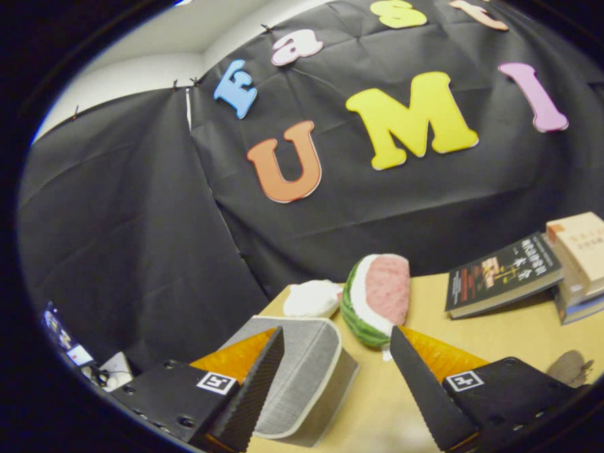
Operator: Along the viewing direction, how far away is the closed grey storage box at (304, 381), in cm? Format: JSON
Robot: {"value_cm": 22.5}
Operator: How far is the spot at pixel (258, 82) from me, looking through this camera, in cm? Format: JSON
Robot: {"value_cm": 75.8}
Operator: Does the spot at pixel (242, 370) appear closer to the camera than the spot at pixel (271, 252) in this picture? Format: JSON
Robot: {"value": true}
